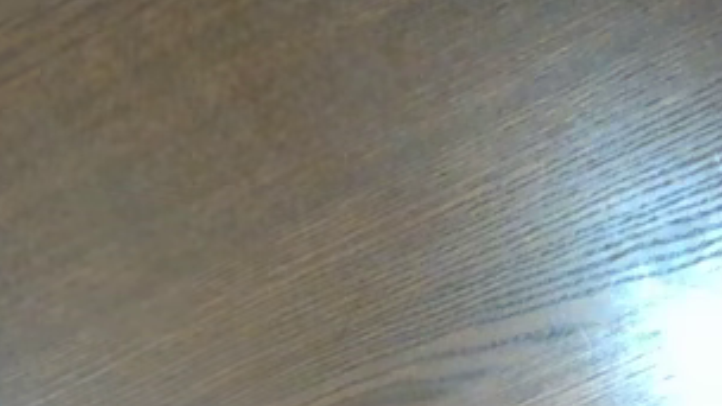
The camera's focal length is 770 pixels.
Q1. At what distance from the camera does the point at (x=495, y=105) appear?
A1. Somewhere near 25.5 centimetres.

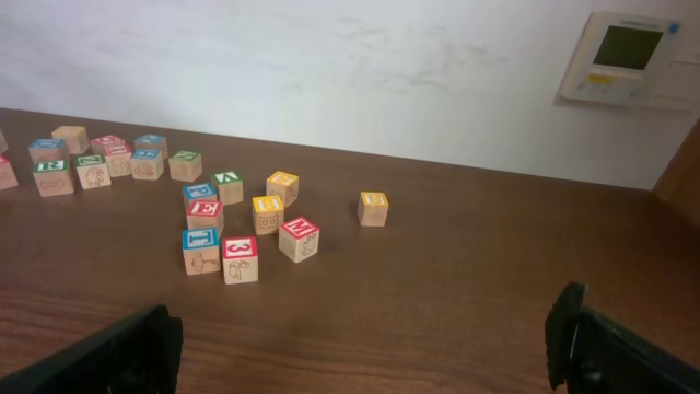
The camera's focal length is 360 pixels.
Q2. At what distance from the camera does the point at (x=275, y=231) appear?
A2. Somewhere near 39.7 centimetres.

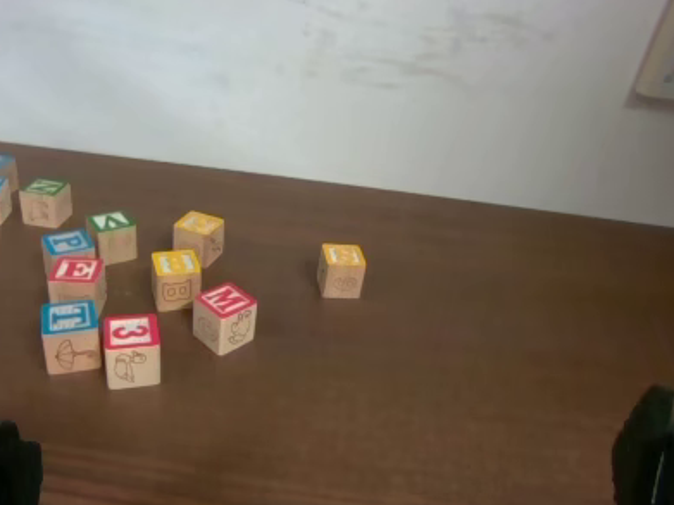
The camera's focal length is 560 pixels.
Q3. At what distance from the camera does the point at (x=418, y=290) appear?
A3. Somewhere near 46.6 centimetres.

